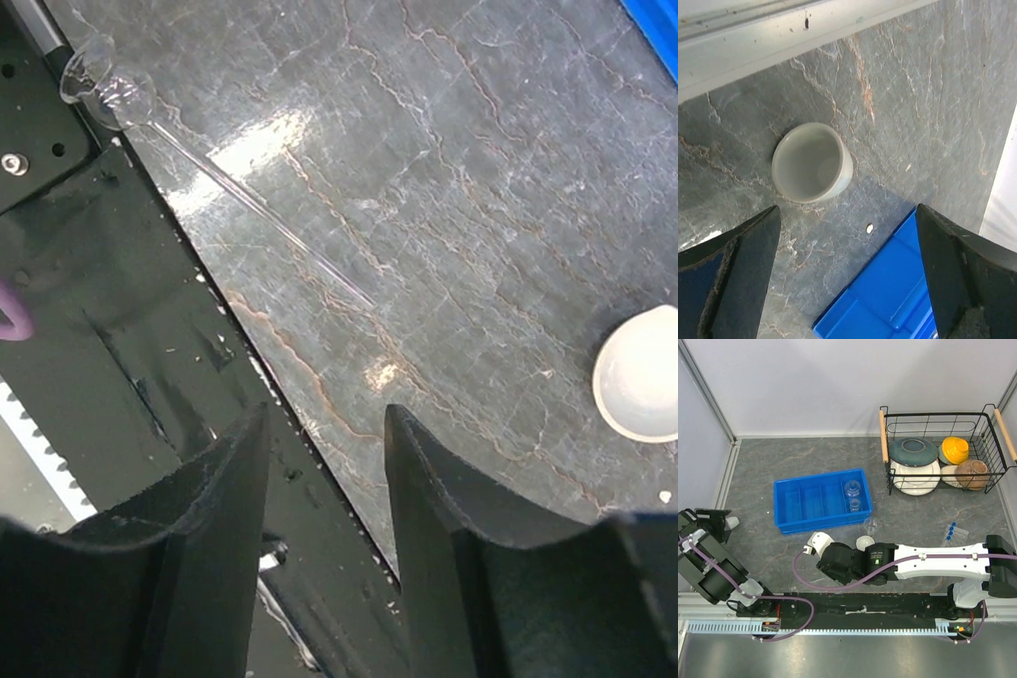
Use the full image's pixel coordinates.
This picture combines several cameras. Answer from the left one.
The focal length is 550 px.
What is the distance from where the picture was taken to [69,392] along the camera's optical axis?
0.279 metres

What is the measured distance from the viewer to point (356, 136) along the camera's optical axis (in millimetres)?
267

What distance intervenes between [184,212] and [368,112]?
101mm

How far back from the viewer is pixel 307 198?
0.270 m

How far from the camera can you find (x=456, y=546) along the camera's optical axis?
0.065 m

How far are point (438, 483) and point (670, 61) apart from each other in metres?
0.266

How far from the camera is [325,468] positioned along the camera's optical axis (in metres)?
0.293

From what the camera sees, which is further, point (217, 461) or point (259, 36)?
point (259, 36)

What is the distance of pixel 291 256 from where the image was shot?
0.275 metres

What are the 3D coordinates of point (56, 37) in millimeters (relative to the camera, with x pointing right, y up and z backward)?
(-132, 141, -255)

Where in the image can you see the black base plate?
(98,283)

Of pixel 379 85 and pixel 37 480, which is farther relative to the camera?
pixel 37 480

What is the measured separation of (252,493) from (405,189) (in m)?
0.197

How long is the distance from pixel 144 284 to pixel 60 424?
0.085m

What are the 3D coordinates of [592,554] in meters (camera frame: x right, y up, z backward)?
(0.018, -0.015, -0.039)

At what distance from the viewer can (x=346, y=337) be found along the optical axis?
0.282 meters

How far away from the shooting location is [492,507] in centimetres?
8.0

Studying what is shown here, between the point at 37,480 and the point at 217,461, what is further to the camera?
the point at 37,480
